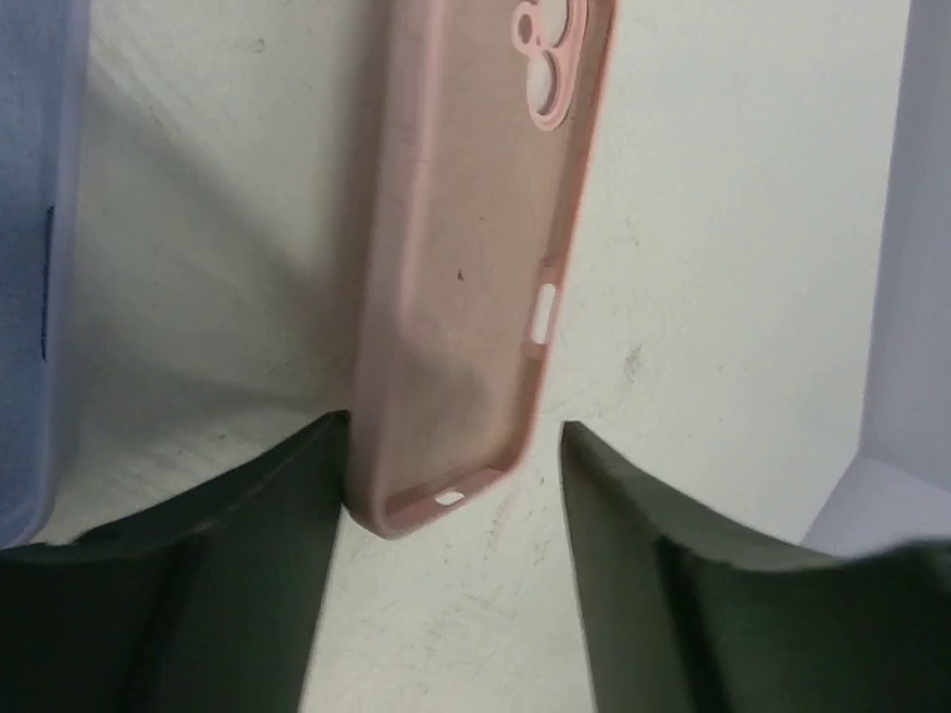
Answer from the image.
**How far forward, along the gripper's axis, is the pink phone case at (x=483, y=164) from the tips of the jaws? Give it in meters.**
0.053 m from the fingertips.

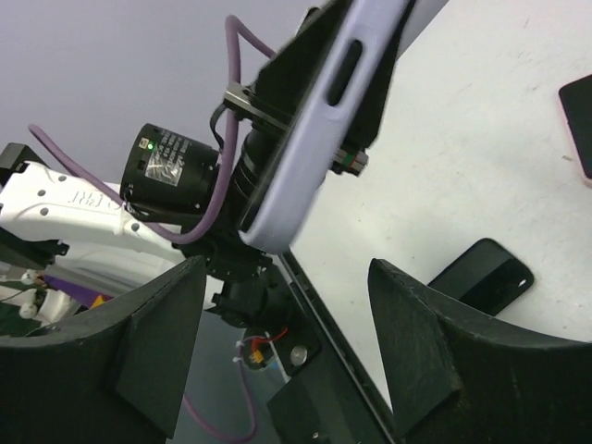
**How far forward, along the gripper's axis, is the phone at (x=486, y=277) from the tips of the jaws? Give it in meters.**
0.129 m from the fingertips.

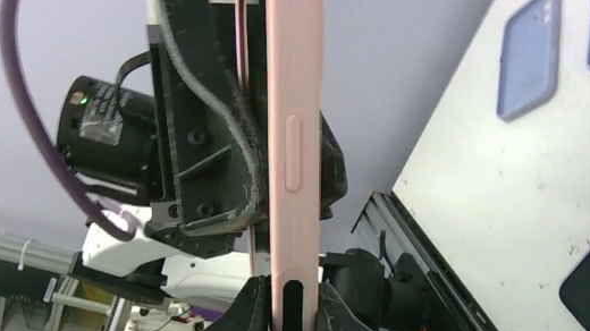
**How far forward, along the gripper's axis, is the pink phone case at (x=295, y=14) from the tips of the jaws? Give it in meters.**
0.019 m from the fingertips.

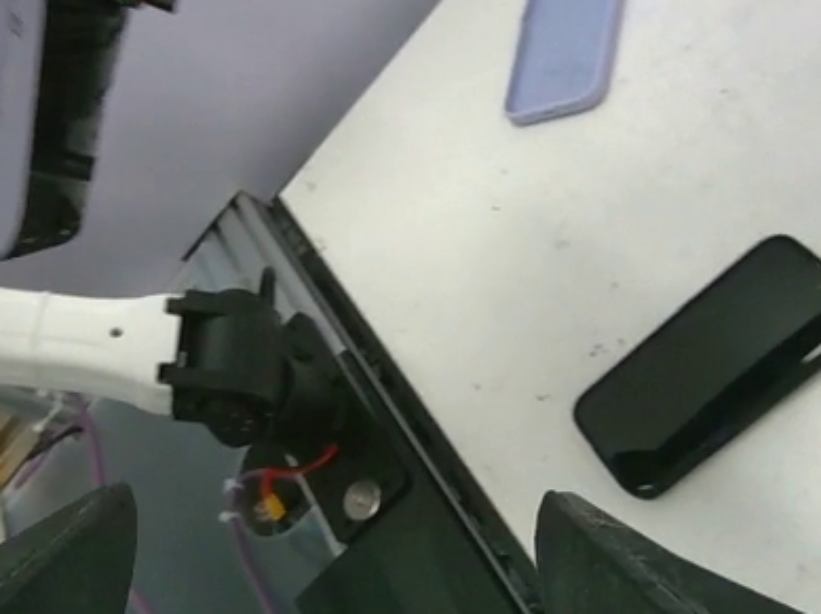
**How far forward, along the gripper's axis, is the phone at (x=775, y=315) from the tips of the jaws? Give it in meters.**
0.222 m from the fingertips.

